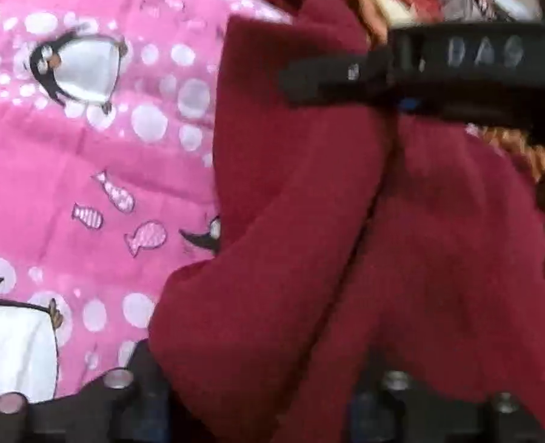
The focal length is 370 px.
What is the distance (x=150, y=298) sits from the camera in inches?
5.49

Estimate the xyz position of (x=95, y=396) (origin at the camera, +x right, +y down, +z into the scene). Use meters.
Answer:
(-0.039, 0.040, 0.070)

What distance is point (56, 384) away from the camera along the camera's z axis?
102 millimetres

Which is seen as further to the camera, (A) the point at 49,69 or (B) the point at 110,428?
(A) the point at 49,69

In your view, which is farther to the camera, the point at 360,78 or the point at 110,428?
the point at 360,78

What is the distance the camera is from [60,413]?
0.07m

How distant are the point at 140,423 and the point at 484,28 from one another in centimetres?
12.0

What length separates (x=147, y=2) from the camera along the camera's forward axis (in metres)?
0.18

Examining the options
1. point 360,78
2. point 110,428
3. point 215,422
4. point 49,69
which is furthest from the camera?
point 49,69

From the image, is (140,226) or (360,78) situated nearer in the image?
(360,78)

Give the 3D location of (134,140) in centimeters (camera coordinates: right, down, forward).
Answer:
(-6.5, -3.8, 16.5)

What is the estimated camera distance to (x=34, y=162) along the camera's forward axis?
0.13 meters

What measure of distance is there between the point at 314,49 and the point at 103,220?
0.12 m

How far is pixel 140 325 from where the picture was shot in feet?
0.43

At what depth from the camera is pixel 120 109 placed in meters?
0.17

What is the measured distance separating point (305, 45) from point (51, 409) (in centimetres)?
17.0

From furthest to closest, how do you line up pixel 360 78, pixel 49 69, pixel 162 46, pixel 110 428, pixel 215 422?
pixel 162 46 → pixel 49 69 → pixel 360 78 → pixel 215 422 → pixel 110 428

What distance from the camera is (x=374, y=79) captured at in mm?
117

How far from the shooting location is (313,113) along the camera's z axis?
14.8cm

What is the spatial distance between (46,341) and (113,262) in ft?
0.14

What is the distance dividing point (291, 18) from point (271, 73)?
0.472ft

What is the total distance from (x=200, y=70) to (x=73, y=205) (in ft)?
0.32

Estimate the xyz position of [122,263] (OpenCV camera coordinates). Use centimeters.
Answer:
(-6.0, 1.7, 14.0)
